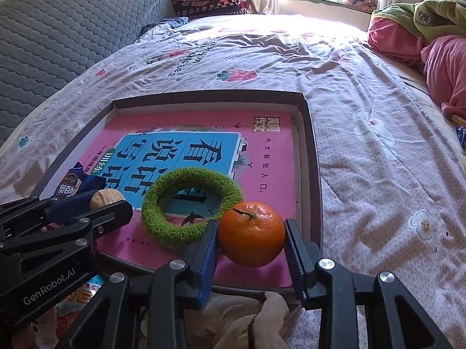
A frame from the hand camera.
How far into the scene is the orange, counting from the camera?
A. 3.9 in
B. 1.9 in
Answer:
A
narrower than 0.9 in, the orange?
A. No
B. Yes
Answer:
A
